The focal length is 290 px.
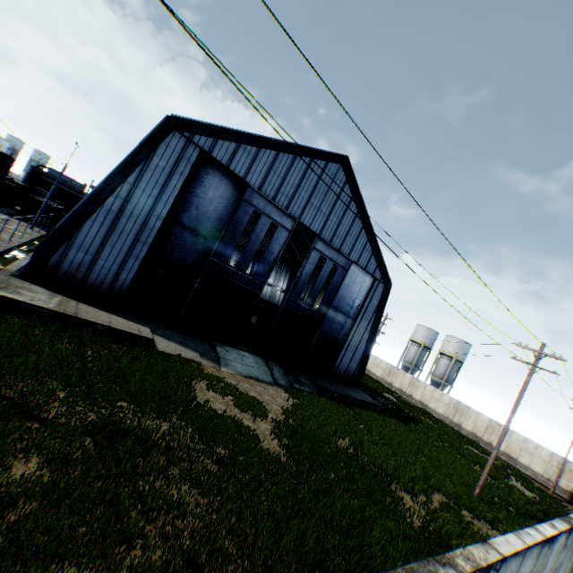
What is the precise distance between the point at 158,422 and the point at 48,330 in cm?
610

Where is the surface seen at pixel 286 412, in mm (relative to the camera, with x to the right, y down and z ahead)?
(-24, 6610, 15055)

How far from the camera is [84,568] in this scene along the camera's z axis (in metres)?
4.60

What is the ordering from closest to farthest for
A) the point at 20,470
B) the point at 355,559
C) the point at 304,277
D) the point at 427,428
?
the point at 20,470 < the point at 355,559 < the point at 304,277 < the point at 427,428

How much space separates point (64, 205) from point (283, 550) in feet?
184

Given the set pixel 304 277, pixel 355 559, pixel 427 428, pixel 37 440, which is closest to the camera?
pixel 37 440

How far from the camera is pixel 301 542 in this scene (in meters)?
7.11

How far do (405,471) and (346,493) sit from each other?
694 centimetres

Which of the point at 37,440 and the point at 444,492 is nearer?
the point at 37,440

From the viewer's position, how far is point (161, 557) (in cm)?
506

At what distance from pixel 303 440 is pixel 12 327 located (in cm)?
1221

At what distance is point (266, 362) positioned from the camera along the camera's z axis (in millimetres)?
21453

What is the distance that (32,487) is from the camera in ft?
17.5

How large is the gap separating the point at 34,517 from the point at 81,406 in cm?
365

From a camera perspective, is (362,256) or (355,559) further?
(362,256)

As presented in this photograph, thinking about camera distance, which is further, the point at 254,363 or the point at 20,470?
the point at 254,363

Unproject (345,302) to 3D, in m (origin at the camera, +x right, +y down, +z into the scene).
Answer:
(5.34, 1.43, 26.11)

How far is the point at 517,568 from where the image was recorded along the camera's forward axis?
4.28 metres

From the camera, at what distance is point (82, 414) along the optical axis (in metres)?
8.08

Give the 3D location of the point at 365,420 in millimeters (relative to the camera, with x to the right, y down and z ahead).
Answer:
(5834, 9855, 21094)

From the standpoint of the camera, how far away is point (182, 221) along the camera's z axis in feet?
58.5

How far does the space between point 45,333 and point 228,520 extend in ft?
31.5

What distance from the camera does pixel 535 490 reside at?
2609 centimetres
